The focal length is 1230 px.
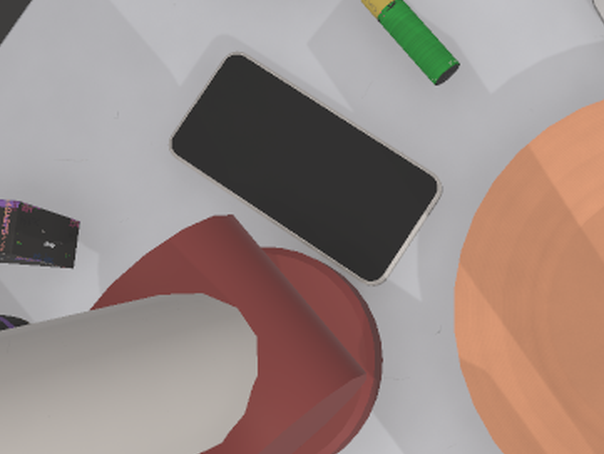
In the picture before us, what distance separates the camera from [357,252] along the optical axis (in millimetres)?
666

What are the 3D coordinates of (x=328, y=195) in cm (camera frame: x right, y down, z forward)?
(1.5, -1.7, 67.3)

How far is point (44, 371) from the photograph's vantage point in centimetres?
41.4

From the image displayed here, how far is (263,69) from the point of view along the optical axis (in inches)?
27.18

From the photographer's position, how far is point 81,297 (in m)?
0.70

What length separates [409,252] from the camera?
2.192 feet

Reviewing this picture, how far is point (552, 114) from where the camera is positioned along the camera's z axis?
26.01 inches

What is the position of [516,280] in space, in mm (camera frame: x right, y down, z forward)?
(113, 28, 643)

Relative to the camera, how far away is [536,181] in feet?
2.11

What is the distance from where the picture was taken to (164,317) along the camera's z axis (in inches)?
19.57

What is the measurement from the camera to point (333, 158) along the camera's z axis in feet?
2.21
